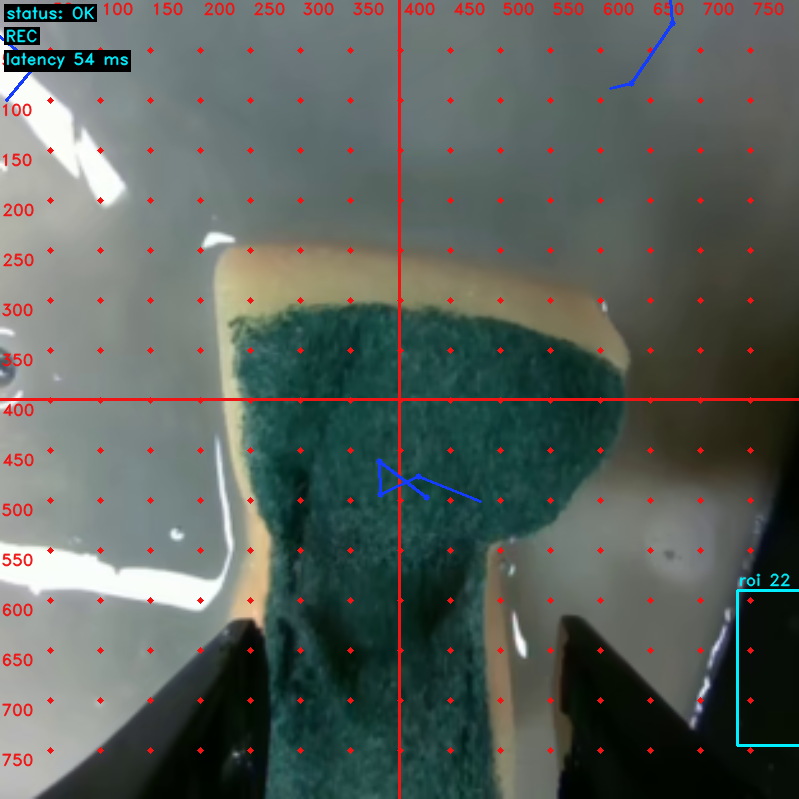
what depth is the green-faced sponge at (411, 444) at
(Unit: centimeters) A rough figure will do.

~8 centimetres

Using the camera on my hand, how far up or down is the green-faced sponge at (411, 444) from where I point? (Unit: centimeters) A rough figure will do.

up 3 centimetres

